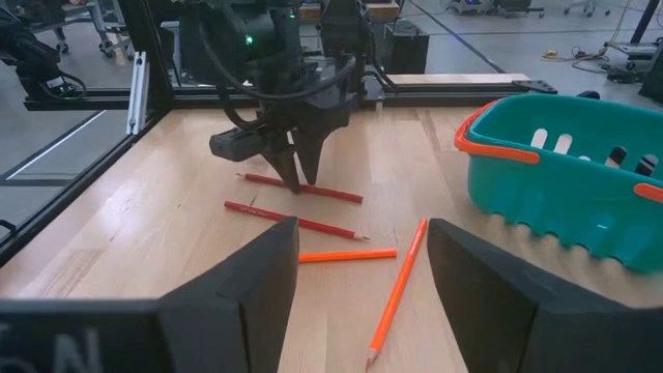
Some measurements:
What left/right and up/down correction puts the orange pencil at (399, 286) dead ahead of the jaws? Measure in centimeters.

Translate 4.8 cm right and 13.2 cm down.

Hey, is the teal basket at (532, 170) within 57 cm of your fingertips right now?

yep

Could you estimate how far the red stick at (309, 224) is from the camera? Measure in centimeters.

36.7 cm or so.

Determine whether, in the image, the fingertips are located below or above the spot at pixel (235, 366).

In the image, the fingertips are above the spot at pixel (235, 366).

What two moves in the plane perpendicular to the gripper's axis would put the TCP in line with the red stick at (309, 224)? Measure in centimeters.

It's 3.6 cm left and 11.3 cm down in the gripper's frame.

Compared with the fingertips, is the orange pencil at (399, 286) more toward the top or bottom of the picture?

The orange pencil at (399, 286) is closer to the bottom edge than the fingertips.

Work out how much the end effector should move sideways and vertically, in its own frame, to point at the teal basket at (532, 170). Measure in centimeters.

You'd move 16.8 cm right and 3.8 cm down.

